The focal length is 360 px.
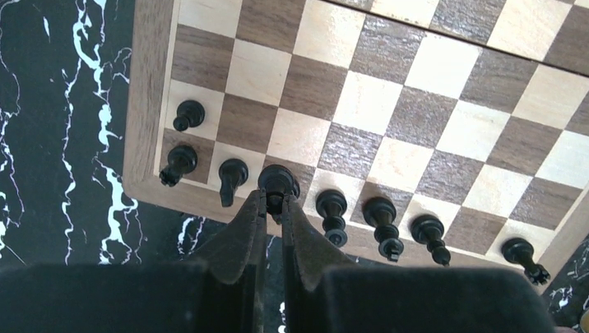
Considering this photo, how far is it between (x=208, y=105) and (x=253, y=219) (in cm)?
10.8

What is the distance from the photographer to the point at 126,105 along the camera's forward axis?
0.225 meters

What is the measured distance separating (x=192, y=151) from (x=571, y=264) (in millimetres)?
279

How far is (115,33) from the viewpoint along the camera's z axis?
206 millimetres

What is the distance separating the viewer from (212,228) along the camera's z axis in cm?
26.3

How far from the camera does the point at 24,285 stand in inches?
1.24

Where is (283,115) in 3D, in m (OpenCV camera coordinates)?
(-0.006, -0.028, 0.198)

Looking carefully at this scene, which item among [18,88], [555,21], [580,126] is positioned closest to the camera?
[555,21]

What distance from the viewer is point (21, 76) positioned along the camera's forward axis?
21.8 cm

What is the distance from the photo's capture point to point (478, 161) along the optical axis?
0.677 ft

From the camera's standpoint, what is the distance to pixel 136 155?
21.2 centimetres

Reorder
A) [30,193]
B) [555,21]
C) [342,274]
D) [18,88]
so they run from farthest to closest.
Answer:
[30,193]
[18,88]
[555,21]
[342,274]

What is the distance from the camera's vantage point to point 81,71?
216 mm

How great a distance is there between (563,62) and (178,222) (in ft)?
0.832

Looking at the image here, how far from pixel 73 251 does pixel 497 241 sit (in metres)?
0.309

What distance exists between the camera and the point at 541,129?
0.197 meters

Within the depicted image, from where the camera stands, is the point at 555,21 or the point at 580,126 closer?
the point at 555,21

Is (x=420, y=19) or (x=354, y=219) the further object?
(x=354, y=219)

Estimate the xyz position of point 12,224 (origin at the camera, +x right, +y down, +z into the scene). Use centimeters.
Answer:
(-22.1, 4.6, 26.8)

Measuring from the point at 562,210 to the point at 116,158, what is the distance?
0.287 meters

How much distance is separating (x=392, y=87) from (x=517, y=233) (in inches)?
4.96

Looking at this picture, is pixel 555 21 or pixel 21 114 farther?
pixel 21 114

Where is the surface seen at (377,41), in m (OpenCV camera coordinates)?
(0.042, -0.063, 0.180)
